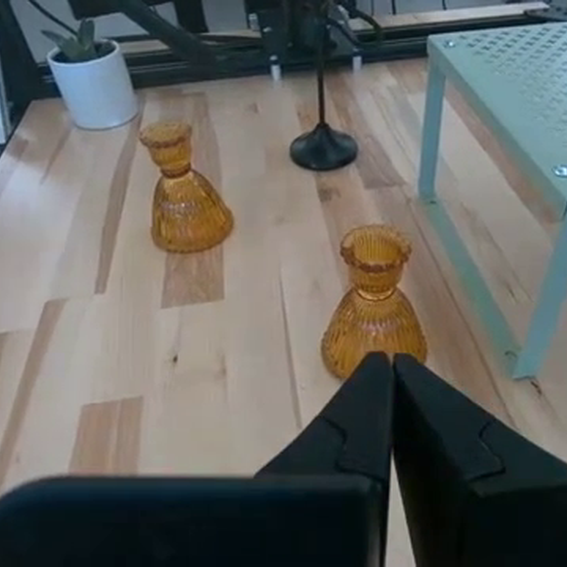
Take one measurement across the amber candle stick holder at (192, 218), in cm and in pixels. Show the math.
Physical size ≈ 9.9 cm
Edge pixels: (180, 123), (195, 251)
Apparent size = sqrt((195 - 180)^2 + (251 - 123)^2) = 129 px
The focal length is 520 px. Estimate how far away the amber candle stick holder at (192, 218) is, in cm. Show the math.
Depth = focal length * physical size / apparent size = 520 * 9.9 / 129 = 39.9 cm
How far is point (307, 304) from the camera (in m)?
0.372
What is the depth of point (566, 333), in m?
0.348
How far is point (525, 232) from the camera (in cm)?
42.5
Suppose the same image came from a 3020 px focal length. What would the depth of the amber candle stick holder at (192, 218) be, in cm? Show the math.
Depth = focal length * physical size / apparent size = 3020 * 9.9 / 129 = 231.8 cm
